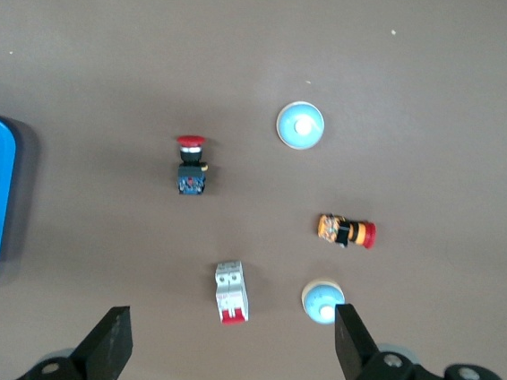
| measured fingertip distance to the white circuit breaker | 32.1 cm |
